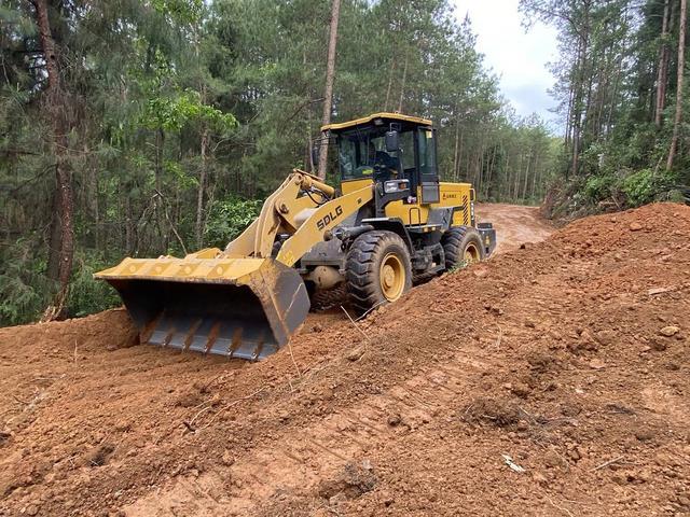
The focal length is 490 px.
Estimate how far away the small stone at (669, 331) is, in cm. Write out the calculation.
Edges: (659, 333), (679, 329)
Physical size ≈ 16.9 cm
Size in the image = √((679 - 659)² + (333 - 329)²) = 20 px
Depth = focal length · physical size / size in the image = 490 · 16.9 / 20 = 414.1 cm
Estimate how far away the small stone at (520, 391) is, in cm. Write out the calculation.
Edges: (509, 387), (531, 393)
Physical size ≈ 15.6 cm
Size in the image = √((531 - 509)² + (393 - 387)²) = 23 px
Depth = focal length · physical size / size in the image = 490 · 15.6 / 23 = 332.3 cm
